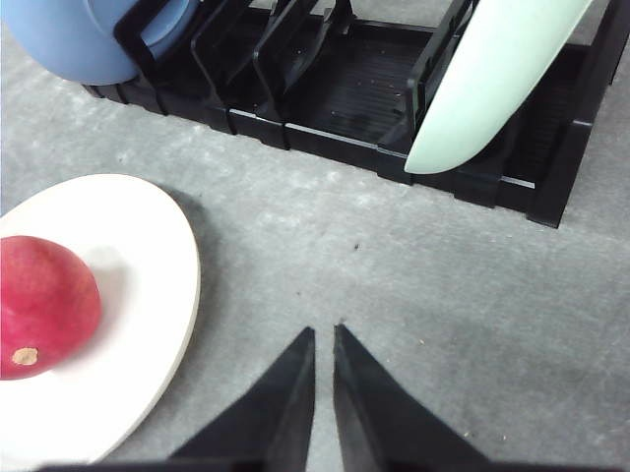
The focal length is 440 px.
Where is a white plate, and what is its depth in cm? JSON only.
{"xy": [71, 413], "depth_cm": 25.4}
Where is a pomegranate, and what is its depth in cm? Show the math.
Pixel: (49, 290)
Edge pixels: (50, 242), (50, 368)
Apparent size = 368 - 242 = 126 px
Physical size ≈ 7.0 cm
Distance from the camera = focal length × physical size / apparent size = 440 × 7.0 / 126 = 24.4 cm
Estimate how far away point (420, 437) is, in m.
0.07
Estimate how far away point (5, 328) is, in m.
0.21
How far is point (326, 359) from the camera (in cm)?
23.1
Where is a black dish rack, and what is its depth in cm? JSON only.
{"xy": [336, 86], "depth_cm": 31.8}
